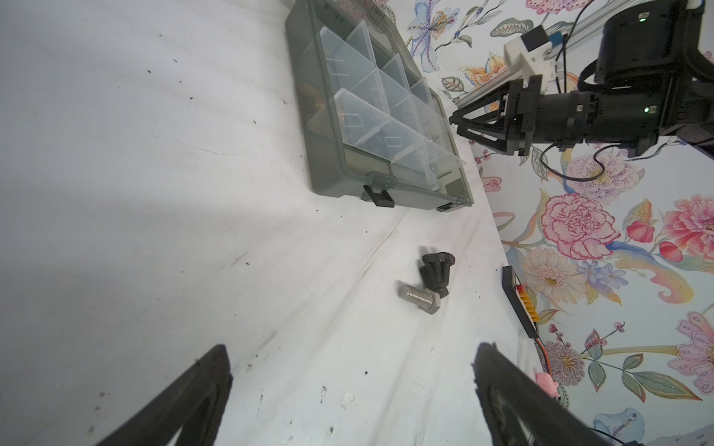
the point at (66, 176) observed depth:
11.8 centimetres.
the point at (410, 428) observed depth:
22.5 centimetres.
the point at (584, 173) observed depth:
60.4 centimetres.
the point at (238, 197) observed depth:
17.6 centimetres.
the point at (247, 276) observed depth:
16.4 centimetres.
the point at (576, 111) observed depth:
28.9 centimetres.
